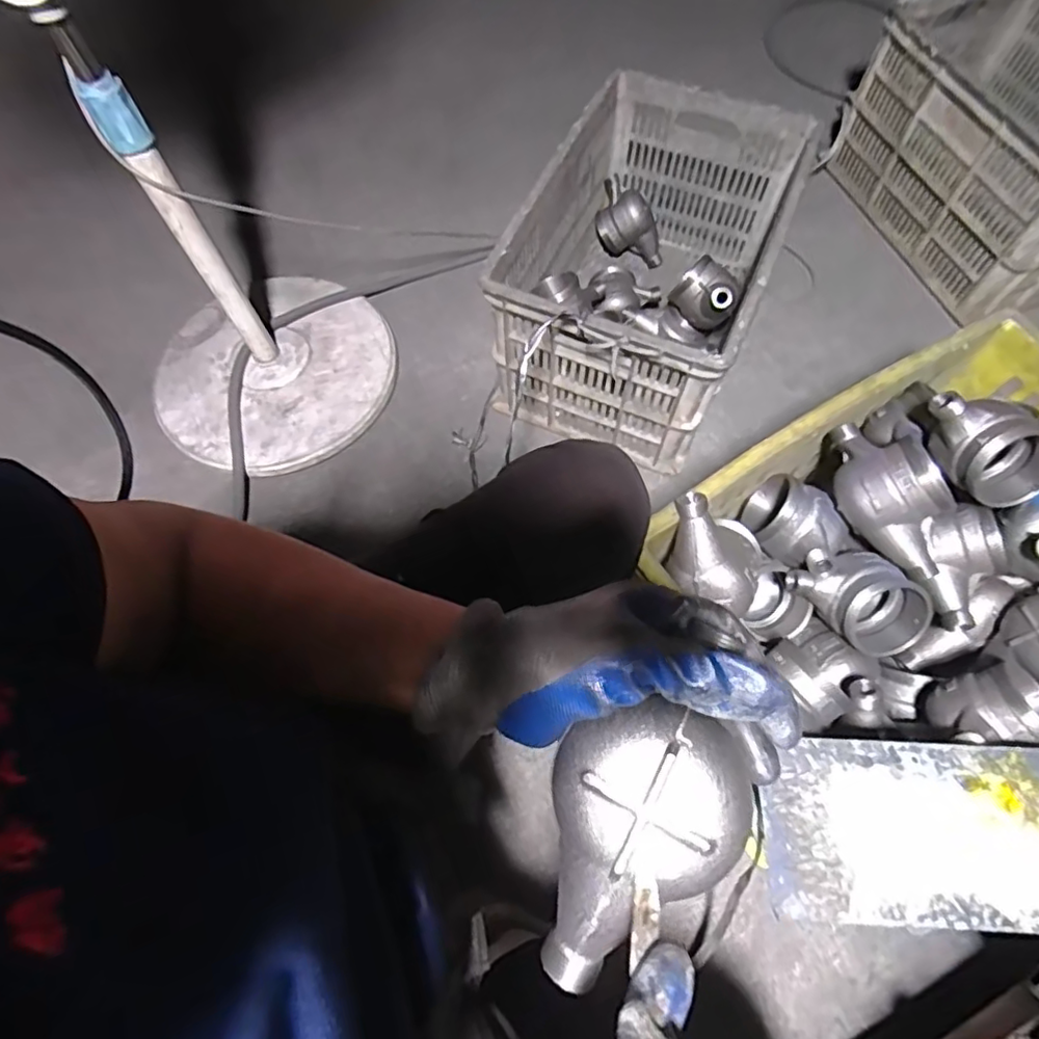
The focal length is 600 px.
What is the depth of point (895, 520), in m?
0.543
